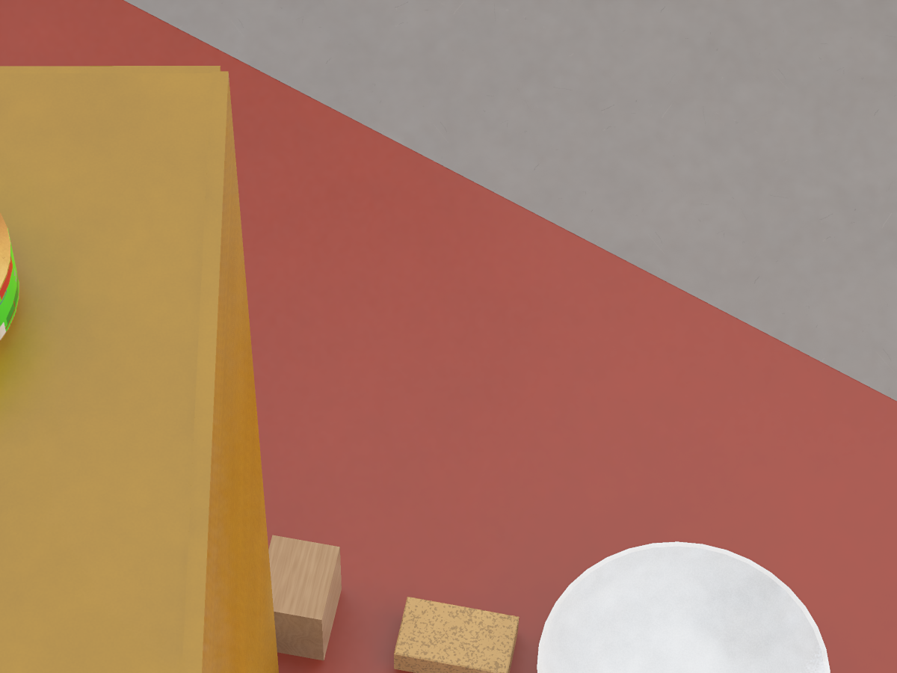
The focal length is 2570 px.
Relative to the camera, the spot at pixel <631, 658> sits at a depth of 1.54 m.
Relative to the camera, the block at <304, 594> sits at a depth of 1.51 m.
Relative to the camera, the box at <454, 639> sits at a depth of 1.53 m.
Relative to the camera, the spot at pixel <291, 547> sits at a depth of 1.53 m.
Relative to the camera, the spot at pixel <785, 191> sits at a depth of 2.61 m.
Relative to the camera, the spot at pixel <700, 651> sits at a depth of 1.55 m.
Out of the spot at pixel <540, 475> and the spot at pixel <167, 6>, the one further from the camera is the spot at pixel <167, 6>.
